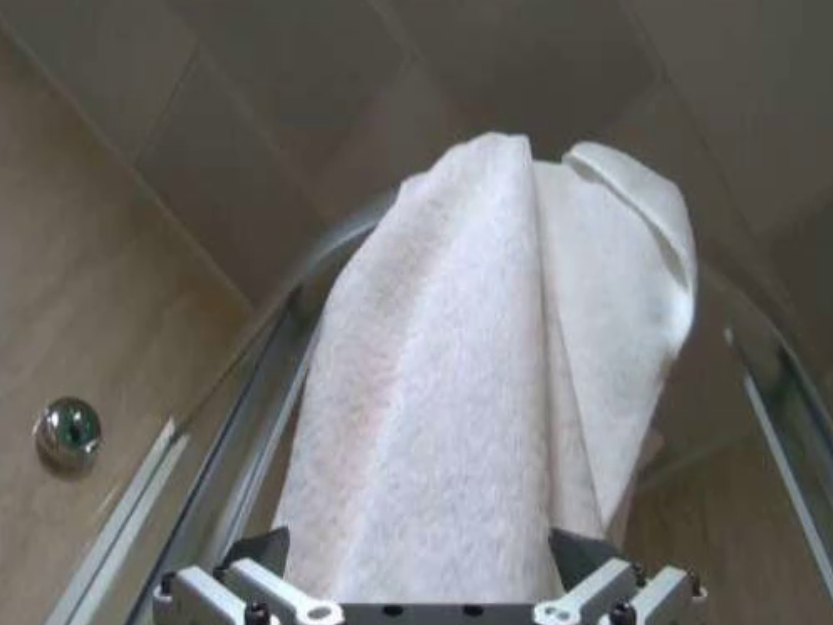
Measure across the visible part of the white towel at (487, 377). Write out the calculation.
True span ~ 23.2 cm
Opposite edges: (320, 335), (650, 418)
Apparent span = sqrt((650 - 320)**2 + (418 - 335)**2) = 340 px
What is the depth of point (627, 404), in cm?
39.7
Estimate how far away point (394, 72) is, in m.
0.993
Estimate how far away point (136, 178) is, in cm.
118.5
